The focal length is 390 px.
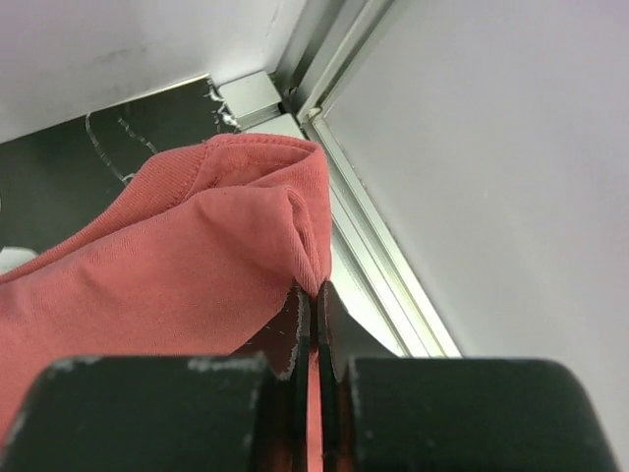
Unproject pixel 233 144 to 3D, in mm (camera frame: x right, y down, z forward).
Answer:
(-32, -36, 143)

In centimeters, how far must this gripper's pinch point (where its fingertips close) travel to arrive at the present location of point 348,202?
9.3

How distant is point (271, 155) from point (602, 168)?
11.7 centimetres

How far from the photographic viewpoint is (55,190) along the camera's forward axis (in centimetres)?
16.8

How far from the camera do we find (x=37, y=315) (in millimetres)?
140

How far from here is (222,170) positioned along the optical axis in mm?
150

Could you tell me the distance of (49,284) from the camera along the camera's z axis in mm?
140

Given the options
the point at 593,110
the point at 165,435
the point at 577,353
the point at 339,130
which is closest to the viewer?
the point at 165,435

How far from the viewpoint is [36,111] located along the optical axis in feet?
0.532

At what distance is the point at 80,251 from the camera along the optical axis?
14.3cm

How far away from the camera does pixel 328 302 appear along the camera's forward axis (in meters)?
0.119

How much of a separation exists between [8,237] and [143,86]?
0.090 m

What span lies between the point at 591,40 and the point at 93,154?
199mm

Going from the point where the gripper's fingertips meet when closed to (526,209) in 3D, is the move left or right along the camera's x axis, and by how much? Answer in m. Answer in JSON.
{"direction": "right", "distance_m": 0.091}

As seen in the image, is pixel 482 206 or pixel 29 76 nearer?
pixel 29 76

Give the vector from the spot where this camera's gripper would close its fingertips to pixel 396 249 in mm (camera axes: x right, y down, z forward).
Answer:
(49, -14, 83)

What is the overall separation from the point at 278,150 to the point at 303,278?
0.048m

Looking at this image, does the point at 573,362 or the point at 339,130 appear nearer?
the point at 573,362

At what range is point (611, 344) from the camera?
0.161 meters

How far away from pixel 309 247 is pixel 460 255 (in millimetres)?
110

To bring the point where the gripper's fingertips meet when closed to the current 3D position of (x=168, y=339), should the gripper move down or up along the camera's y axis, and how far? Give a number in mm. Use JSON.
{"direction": "down", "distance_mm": 20}

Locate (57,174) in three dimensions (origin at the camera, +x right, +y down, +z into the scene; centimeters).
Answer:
(-11.6, -2.9, 16.9)

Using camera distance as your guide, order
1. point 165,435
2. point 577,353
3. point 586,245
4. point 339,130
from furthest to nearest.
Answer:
1. point 339,130
2. point 577,353
3. point 586,245
4. point 165,435

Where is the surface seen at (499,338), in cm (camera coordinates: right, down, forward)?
(10.1, 5.5, 21.3)

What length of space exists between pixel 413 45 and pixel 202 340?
0.512ft

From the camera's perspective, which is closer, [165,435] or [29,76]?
[165,435]

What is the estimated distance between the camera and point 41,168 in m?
0.168
